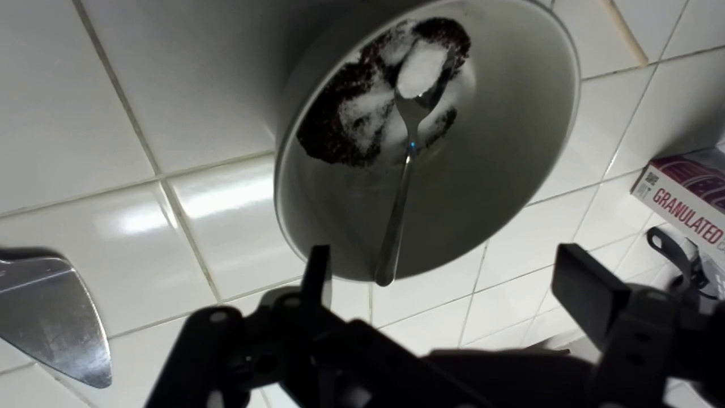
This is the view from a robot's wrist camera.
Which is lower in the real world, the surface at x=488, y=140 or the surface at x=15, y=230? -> surface at x=15, y=230
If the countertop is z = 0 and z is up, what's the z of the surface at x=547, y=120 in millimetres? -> 55
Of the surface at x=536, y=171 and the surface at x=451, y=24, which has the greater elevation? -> surface at x=536, y=171
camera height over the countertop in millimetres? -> 190
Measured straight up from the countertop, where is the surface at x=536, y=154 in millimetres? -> 57
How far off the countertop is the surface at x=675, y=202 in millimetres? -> 37
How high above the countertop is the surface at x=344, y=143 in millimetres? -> 16
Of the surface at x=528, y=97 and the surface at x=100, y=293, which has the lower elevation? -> surface at x=100, y=293
